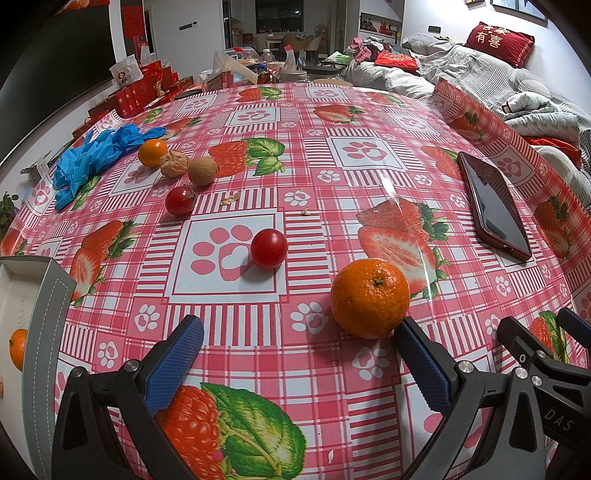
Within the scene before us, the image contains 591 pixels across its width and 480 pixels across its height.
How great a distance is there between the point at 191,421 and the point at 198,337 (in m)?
0.047

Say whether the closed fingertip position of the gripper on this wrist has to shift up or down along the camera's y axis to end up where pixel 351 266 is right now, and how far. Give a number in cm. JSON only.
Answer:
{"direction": "up", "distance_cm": 2.8}

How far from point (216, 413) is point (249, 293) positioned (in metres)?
0.070

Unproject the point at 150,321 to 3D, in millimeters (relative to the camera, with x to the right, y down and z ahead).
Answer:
(-90, 42, 114)

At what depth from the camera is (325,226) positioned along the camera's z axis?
158mm

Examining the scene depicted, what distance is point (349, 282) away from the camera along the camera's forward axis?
0.099 m

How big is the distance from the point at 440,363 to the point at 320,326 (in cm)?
6.5

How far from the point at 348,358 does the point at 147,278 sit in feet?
0.449

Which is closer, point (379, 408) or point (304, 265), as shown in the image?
point (379, 408)

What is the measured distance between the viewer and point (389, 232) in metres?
0.155

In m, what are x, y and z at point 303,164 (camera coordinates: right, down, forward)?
(0.005, -0.083, 0.204)

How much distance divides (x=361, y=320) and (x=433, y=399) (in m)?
0.048

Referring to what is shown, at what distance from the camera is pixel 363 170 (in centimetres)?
20.1

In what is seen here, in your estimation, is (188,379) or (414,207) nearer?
(188,379)

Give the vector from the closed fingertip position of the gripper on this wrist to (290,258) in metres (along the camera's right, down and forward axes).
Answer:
(-0.005, -0.031, 0.011)

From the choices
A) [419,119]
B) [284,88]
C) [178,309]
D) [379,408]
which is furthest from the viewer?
[284,88]

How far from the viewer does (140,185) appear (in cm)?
19.7

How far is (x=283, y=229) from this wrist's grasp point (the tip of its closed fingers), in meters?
0.057

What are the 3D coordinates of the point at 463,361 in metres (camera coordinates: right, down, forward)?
(0.064, 0.042, 0.063)

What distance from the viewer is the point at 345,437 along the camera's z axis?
81 millimetres

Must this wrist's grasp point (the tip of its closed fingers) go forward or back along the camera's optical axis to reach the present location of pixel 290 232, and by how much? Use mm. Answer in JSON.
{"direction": "forward", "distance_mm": 24}

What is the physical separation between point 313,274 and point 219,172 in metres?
0.139

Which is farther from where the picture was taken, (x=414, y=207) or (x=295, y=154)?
(x=295, y=154)

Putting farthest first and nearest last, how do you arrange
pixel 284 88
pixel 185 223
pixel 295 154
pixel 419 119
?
1. pixel 284 88
2. pixel 419 119
3. pixel 295 154
4. pixel 185 223

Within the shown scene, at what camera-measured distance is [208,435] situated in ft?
0.259

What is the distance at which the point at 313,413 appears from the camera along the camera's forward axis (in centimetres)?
8.9

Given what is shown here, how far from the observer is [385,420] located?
8.5 centimetres
